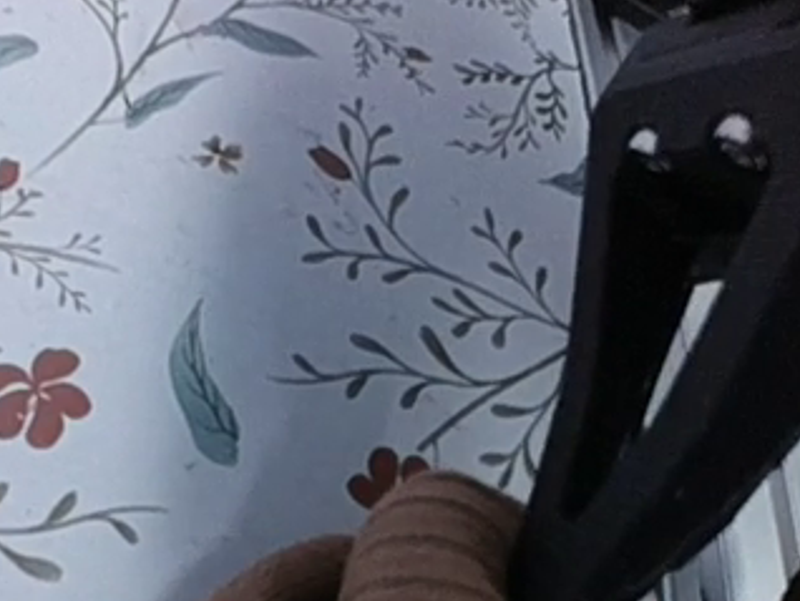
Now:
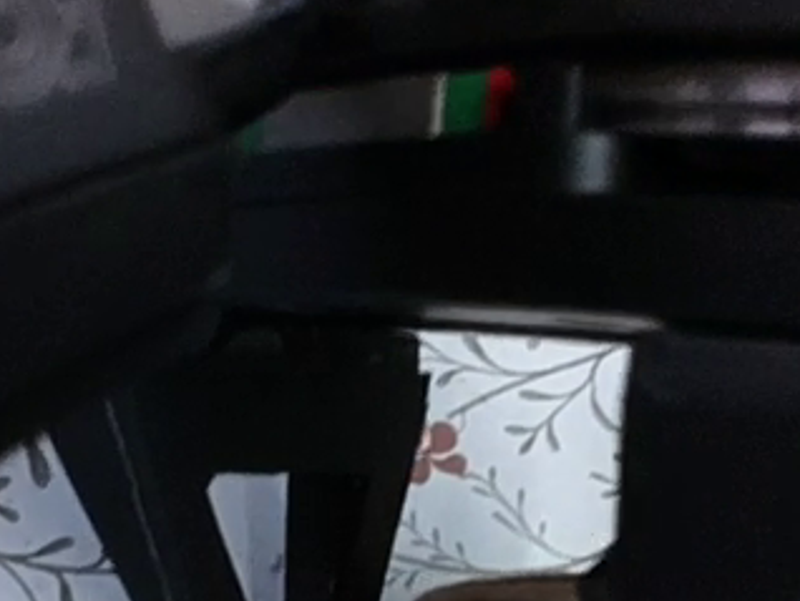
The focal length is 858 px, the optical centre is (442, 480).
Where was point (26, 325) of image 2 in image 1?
on the gripper
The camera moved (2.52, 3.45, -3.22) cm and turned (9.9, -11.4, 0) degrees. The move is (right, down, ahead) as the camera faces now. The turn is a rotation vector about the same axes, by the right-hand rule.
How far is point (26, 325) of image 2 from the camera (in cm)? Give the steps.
Match in image 1: it moves with the camera, so can't triangulate
Estimated depth ≈ 3.0 cm
